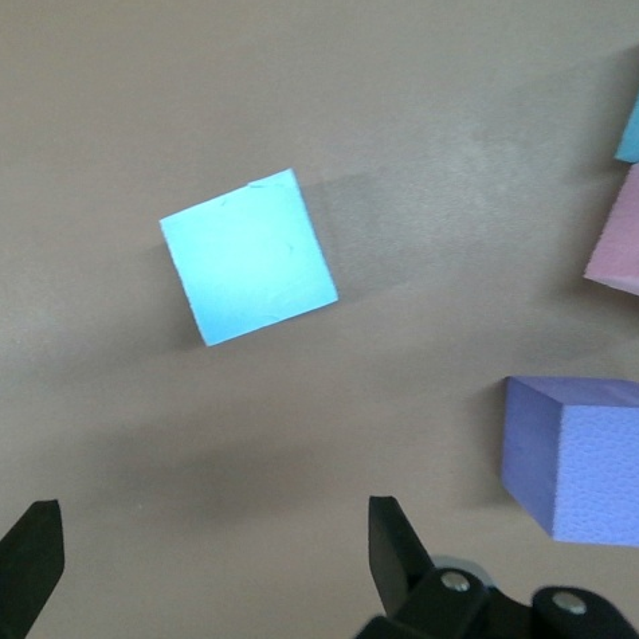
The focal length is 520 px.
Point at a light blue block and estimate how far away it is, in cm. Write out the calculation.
Location: (247, 257)
Edges: (182, 283), (314, 234)
Size in the image = sqrt((314 - 182)^2 + (283 - 234)^2) = 141 px
Physical size: about 6.1 cm
Distance from the camera = focal length * physical size / size in the image = 520 * 6.1 / 141 = 22.5 cm
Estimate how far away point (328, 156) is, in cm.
27.2
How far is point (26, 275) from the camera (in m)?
0.30
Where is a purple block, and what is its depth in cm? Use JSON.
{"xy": [590, 458], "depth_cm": 21.9}
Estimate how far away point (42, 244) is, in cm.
29.3
